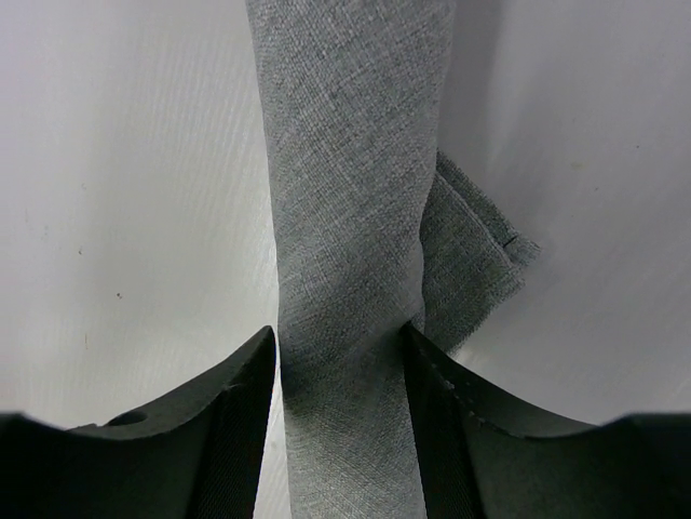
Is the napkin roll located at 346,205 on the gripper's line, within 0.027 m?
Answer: no
